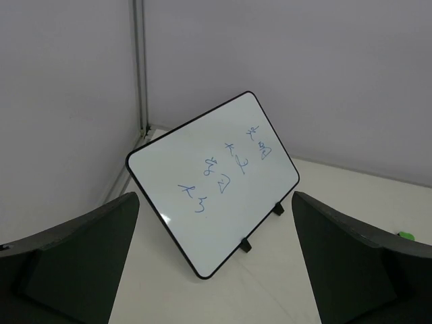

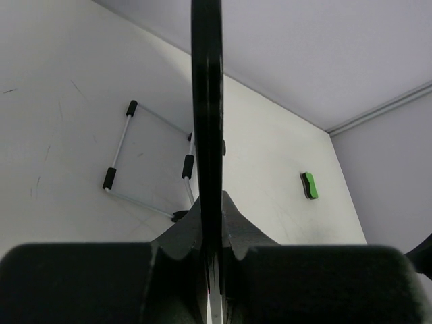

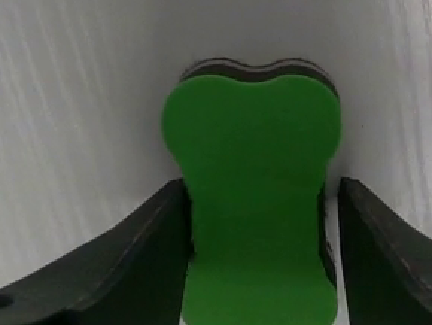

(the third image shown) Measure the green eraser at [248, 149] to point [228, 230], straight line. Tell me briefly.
The distance is about 2.2 centimeters.
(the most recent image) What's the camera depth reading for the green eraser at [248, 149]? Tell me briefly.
Somewhere near 13.6 centimeters.
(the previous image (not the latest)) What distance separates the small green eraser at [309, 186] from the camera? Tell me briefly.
Roughly 68.8 centimeters from the viewpoint.
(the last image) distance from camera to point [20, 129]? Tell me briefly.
Roughly 16.0 centimeters.
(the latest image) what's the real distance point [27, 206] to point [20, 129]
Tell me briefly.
Approximately 2.3 centimeters.
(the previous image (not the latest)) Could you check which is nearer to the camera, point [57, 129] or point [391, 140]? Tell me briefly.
Point [57, 129] is the nearer one.
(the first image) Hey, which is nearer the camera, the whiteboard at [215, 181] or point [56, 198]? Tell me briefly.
Point [56, 198], it seems.
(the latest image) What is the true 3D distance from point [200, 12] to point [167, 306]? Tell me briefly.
roughly 6.9 centimeters
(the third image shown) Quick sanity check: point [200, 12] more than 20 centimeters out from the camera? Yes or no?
No.
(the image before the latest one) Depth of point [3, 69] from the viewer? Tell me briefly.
28.8 centimeters or so.
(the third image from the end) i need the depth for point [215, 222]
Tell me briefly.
The camera is 57.7 centimeters from point [215, 222].
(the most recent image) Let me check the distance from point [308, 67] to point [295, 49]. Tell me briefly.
Approximately 0.6 centimeters.
